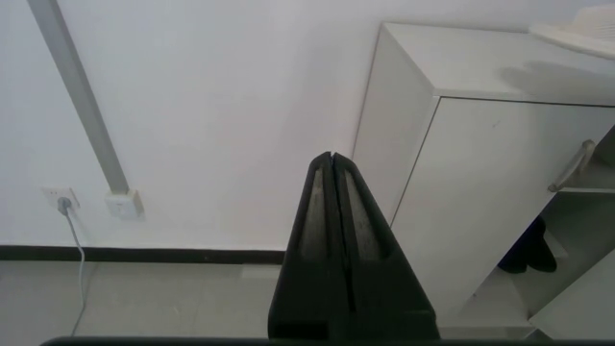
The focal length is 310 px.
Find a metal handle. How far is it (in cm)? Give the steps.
Position in the image: (583, 155)
Edge pixels: (555, 191), (594, 142)
Size in the image = sqrt((594 - 555)^2 + (191 - 142)^2) = 63 px
Physical size ≈ 9.3 cm
Distance from the camera = focal length * physical size / size in the image = 310 * 9.3 / 63 = 45.8 cm
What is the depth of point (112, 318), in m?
0.935
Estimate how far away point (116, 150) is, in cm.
76.7
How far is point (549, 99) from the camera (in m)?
0.384
